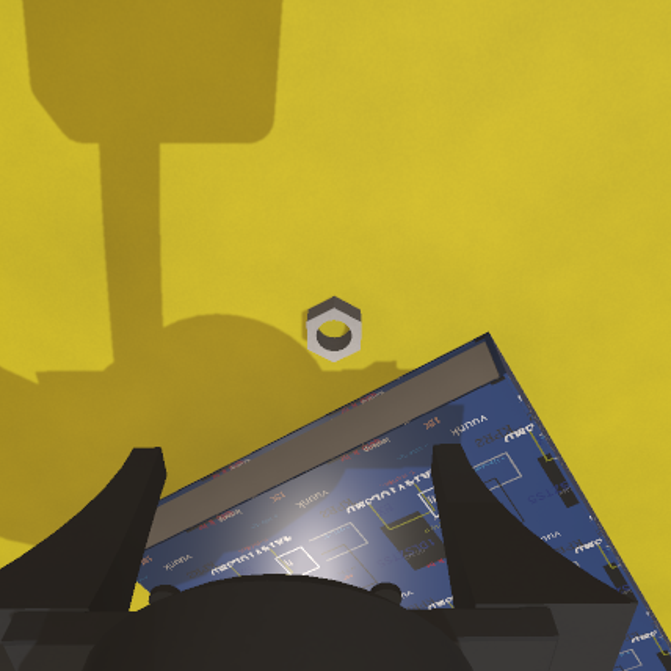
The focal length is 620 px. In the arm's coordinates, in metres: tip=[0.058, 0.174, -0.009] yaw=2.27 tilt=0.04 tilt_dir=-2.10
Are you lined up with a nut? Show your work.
Nut: at (334, 344)
Where the gripper would land: (307, 354)
Gap right in the image ≈ 0.008 m
Gap up in the image ≈ 0.006 m
Image right, in the arm's axes = (cos(yaw), sin(yaw)) = (cos(2.27), sin(2.27)) = (-0.644, 0.765)
Image up, in the arm's axes = (-sin(yaw), cos(yaw)) = (-0.765, -0.644)
Move = gap right * image right + gap up * image up = 0.008 * (-0.644, 0.765) + 0.006 * (-0.765, -0.644) = (-0.010, 0.002) m
Goal = tip + move = (0.058, 0.174) + (-0.010, 0.002) = (0.048, 0.176) m
Distance to move = sqrt((-0.010)^2 + 0.002^2) = 0.010 m
Lined up (within 0.02 m)? 0.010 < 0.02, so yes
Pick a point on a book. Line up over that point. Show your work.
Book: at (384, 515)
Where the gripper would land: (307, 354)
Gap right in the image ≈ 0.024 m
Gap up in the image ≈ -0.045 m
Image right, in the arm's axes = (cos(yaw), sin(yaw)) = (cos(2.27), sin(2.27)) = (-0.644, 0.765)
Image up, in the arm's axes = (-sin(yaw), cos(yaw)) = (-0.765, -0.644)
Move = gap right * image right + gap up * image up = 0.024 * (-0.644, 0.765) + (-0.045) * (-0.765, -0.644) = (0.019, 0.047) m
Goal = tip + move = (0.058, 0.174) + (0.019, 0.047) = (0.077, 0.221) m
Distance to move = sqrt(0.019^2 + 0.047^2) = 0.051 m
Already lined up (within 0.02 m)? 0.051 >= 0.02, so no
